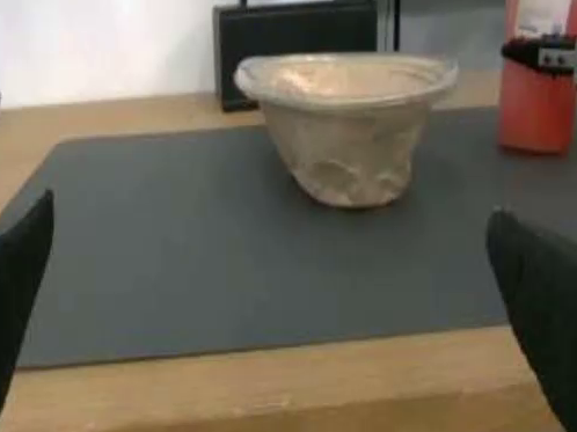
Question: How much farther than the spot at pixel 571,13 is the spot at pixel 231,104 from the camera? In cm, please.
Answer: 24.7 centimeters, approximately.

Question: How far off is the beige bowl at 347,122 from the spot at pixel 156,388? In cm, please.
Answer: ~17.0 centimeters

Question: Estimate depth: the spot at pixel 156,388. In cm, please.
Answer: Looks like 24.2 centimeters.

